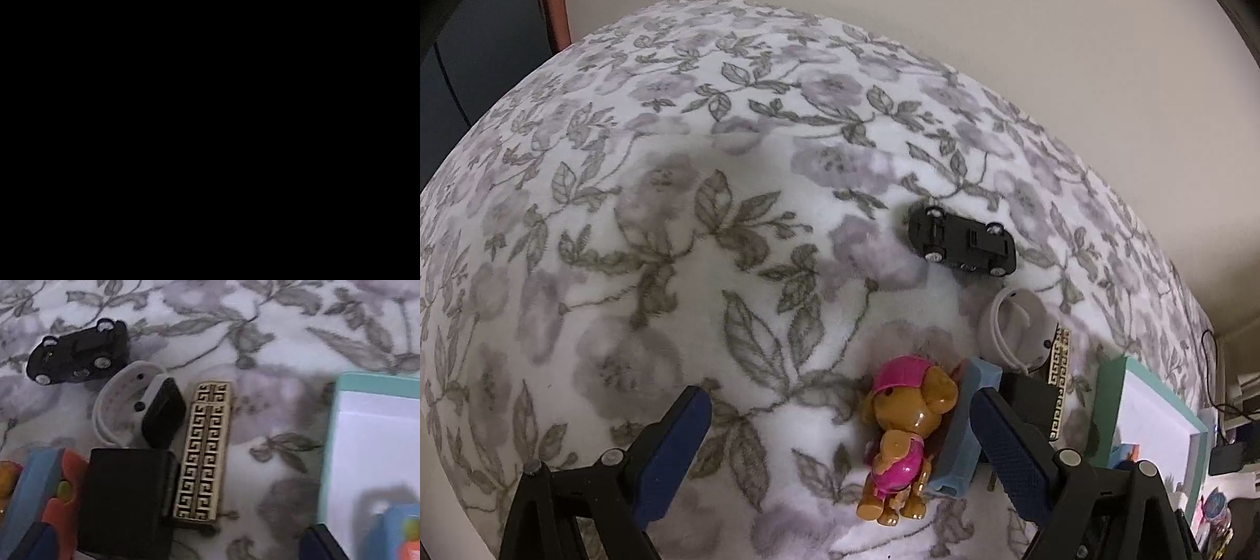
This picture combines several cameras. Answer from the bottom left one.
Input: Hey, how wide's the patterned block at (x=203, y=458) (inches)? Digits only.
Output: 0.8
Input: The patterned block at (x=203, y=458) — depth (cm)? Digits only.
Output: 17.7
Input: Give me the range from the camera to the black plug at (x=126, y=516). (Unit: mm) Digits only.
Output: 156
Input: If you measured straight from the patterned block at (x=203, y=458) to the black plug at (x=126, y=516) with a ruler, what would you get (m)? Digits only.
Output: 0.047
